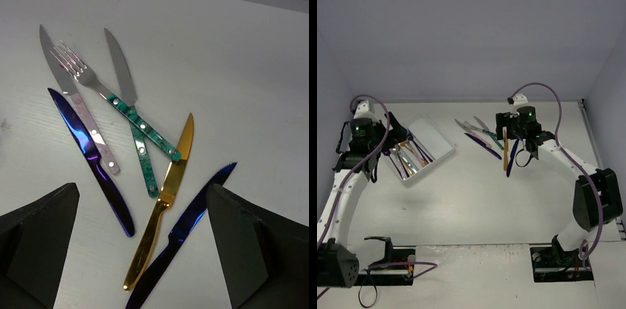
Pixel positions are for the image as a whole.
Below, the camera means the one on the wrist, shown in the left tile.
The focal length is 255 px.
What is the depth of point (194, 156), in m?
0.302
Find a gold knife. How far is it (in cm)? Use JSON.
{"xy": [163, 205], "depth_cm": 29.1}
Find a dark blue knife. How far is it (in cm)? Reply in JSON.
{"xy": [192, 222], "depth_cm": 28.6}
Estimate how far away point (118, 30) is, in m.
0.341
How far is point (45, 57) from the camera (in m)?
0.339
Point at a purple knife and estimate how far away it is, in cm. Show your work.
Position in the image: (95, 163)
Edge pixels: (58, 92), (134, 233)
Apparent size = √((134 − 58)² + (233 − 92)²) = 160 px
Real size ≈ 20.0 cm
Distance from the camera = focal length × real size ÷ apparent size = 255 × 20.0 ÷ 160 = 31.9 cm
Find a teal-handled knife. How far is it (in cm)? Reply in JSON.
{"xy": [144, 160], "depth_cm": 29.9}
